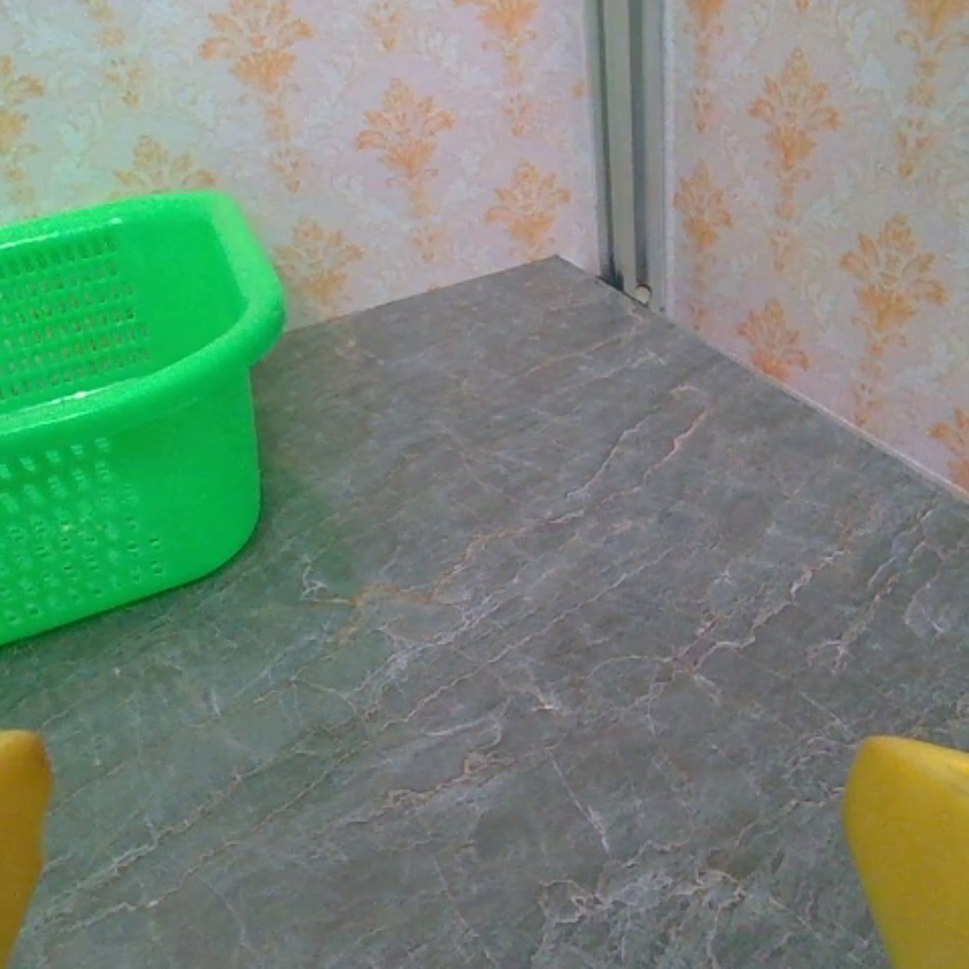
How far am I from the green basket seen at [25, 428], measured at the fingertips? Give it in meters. 0.175 metres
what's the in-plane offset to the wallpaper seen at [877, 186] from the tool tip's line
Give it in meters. right by 0.190 metres and up by 0.037 metres
